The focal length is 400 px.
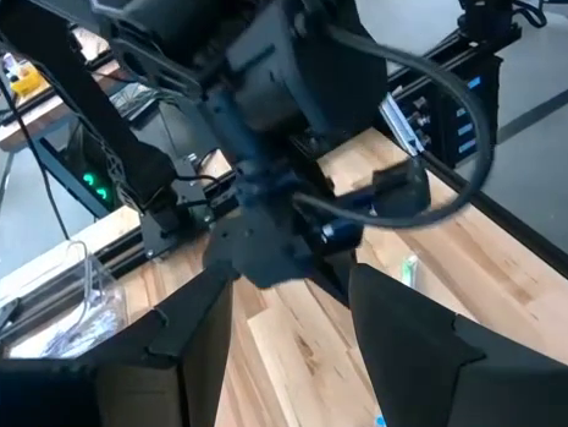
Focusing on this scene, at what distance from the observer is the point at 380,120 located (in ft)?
2.104

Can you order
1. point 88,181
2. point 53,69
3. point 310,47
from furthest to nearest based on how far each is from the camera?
point 88,181, point 53,69, point 310,47

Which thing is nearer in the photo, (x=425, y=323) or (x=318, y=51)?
(x=425, y=323)

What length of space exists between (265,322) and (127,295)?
0.837 ft

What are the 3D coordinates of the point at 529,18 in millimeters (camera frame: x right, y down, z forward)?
(392, -311, 658)

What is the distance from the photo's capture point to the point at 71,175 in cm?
159.0

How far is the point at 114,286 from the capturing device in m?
0.621

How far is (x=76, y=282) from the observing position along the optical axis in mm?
660

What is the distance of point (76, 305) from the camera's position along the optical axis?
0.628m

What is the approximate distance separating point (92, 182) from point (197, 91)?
5.836 ft

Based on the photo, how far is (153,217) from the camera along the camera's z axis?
2.051 ft

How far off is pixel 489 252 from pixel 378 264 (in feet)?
0.398

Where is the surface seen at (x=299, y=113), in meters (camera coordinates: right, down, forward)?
(0.008, -0.053, 0.211)

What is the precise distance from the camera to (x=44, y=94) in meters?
1.488

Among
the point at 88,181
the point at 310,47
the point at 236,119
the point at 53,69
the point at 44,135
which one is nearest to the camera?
the point at 310,47

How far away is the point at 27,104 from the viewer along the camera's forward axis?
1510 millimetres

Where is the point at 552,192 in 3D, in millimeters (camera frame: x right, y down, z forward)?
(933, -72, 1432)

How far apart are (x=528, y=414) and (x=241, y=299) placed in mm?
499

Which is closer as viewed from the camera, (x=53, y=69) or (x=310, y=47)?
(x=310, y=47)

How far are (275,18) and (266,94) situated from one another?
0.126 ft

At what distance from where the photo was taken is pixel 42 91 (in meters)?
1.538

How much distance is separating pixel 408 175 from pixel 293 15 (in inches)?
4.89
